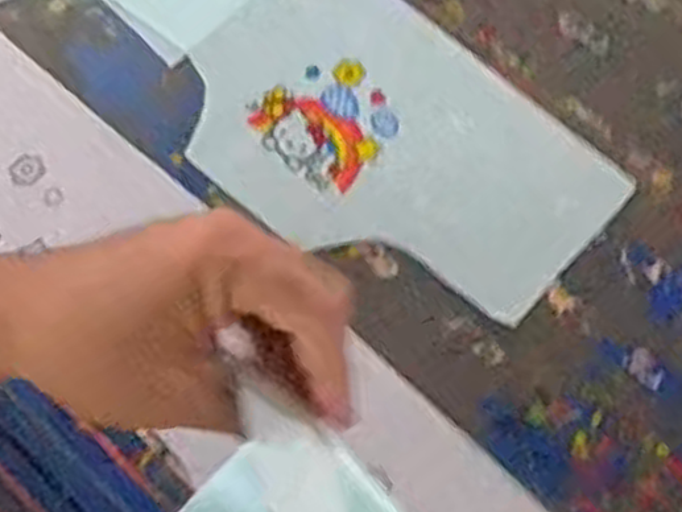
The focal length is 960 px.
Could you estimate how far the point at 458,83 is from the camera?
0.586 metres

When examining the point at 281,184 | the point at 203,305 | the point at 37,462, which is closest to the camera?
the point at 203,305

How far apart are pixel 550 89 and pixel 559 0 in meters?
0.065

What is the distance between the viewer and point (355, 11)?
1.987 ft

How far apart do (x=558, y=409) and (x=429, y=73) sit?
21.6 cm

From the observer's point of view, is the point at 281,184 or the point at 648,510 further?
the point at 281,184

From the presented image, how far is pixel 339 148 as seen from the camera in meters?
0.574

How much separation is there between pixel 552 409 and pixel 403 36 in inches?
9.67

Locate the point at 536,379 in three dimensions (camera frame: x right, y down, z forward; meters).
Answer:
(0.107, 0.067, 0.529)

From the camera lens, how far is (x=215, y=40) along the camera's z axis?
23.46 inches

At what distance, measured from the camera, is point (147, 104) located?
0.579 meters

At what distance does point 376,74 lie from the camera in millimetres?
589

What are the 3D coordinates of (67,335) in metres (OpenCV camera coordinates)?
(-0.100, 0.029, 0.356)

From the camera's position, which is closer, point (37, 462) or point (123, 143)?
point (37, 462)

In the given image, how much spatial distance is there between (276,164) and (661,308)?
9.24 inches

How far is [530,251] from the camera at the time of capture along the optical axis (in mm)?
553

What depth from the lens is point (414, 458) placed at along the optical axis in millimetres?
508

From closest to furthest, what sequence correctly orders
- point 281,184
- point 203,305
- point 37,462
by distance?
1. point 203,305
2. point 37,462
3. point 281,184

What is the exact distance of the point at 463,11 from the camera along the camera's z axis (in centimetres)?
60.7

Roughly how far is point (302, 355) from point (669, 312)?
257 mm

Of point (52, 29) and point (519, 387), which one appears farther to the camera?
point (52, 29)

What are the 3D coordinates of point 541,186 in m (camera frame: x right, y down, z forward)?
(0.118, -0.041, 0.565)

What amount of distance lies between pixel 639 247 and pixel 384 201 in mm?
149
